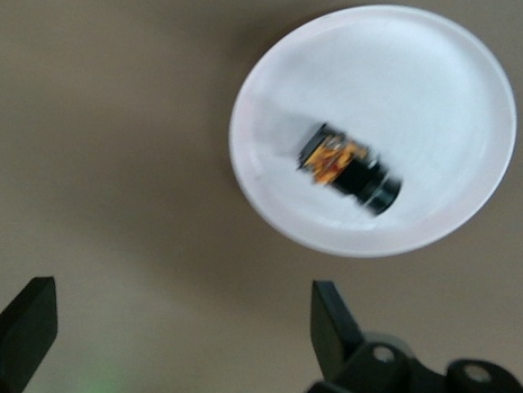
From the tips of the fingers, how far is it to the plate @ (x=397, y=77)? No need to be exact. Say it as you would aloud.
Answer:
Twenty centimetres
